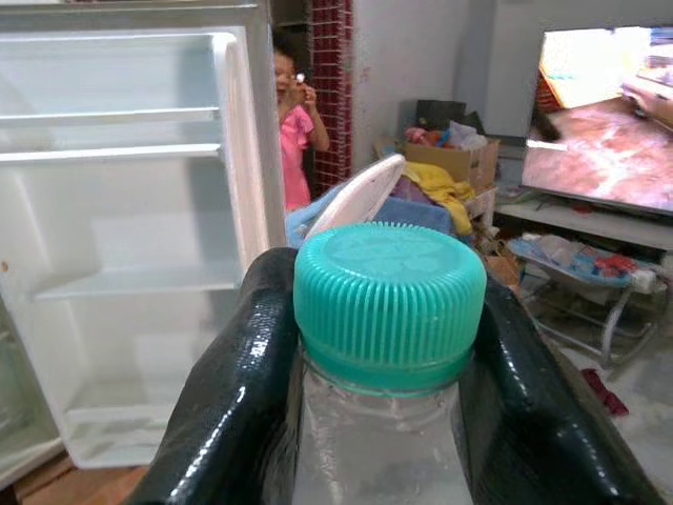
What width must the gripper clear to close on the ribbed teal cap in inches? Answer: 1
